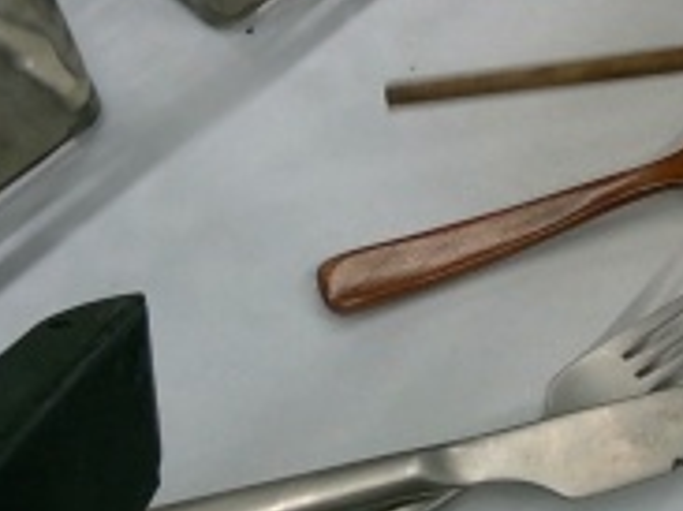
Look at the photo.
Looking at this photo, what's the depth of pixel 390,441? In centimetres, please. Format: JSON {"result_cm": 19.7}
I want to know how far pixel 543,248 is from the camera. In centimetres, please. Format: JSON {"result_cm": 22.0}
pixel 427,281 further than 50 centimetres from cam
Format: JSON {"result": false}
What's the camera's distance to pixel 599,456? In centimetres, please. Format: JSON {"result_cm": 18.1}
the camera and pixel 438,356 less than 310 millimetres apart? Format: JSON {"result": true}
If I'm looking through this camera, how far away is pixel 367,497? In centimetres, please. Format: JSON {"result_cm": 18.5}
